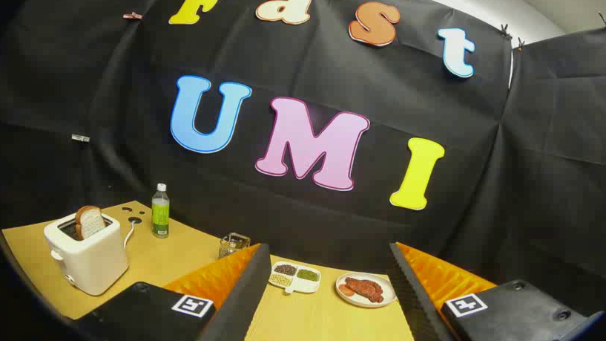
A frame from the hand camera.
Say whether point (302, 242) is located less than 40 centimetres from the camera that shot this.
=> no
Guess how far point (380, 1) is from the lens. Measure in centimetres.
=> 72.8
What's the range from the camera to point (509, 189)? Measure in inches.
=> 27.0
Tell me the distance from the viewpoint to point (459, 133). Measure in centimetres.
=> 75.7
